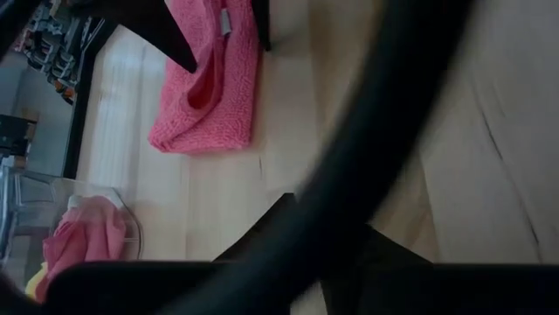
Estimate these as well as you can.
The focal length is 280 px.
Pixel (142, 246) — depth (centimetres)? about 27.9 centimetres
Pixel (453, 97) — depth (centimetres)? about 11.8 centimetres
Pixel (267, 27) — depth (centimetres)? about 18.6 centimetres
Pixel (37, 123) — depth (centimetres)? about 413.1 centimetres
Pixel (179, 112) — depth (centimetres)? about 21.5 centimetres
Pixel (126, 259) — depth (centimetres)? about 29.6 centimetres
